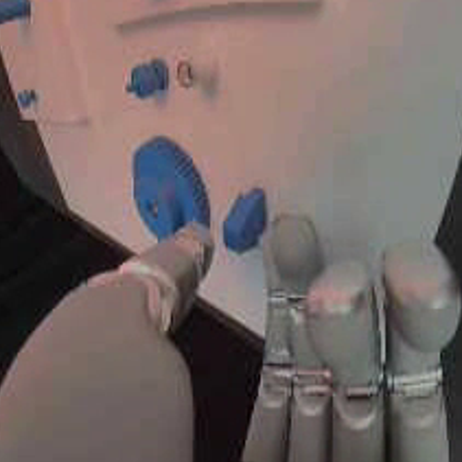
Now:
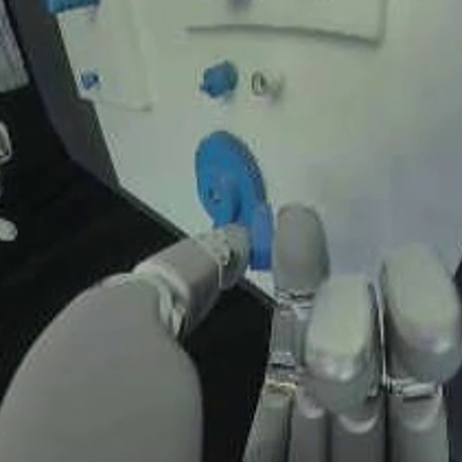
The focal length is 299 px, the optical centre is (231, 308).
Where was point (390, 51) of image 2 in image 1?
[331, 14]
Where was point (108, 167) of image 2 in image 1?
[56, 190]
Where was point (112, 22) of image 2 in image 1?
[45, 32]
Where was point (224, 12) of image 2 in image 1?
[148, 0]
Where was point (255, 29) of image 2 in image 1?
[181, 15]
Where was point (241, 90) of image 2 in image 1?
[173, 87]
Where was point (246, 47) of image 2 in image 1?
[174, 37]
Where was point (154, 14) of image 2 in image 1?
[82, 17]
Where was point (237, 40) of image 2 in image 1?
[164, 31]
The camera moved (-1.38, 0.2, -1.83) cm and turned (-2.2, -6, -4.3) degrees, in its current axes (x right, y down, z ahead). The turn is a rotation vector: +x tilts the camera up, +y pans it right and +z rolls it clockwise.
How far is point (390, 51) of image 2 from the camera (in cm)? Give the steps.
Match in image 1: (331, 14)
Lens distortion: too large to triangulate
Depth ~ 8.6 cm
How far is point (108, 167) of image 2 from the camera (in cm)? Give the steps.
Match in image 1: (56, 190)
Lens distortion: too large to triangulate
Depth ~ 38.8 cm
